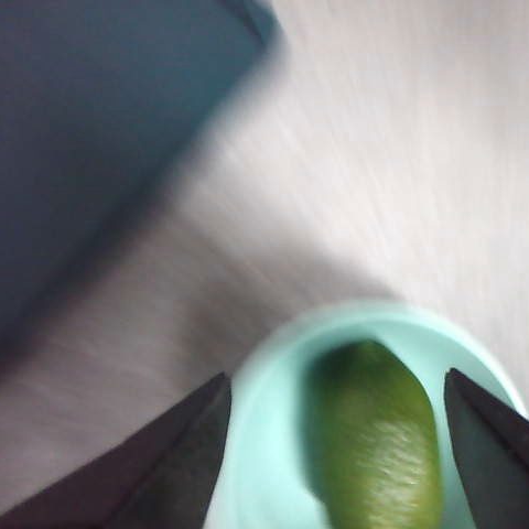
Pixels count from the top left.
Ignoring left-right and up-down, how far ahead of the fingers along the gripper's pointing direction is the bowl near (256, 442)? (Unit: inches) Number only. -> 2.5
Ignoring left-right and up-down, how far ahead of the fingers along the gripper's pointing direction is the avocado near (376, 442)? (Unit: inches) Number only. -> 1.8
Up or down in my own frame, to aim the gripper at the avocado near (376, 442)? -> down
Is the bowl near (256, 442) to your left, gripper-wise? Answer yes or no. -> yes
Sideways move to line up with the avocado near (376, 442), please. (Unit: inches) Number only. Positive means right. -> +0.5
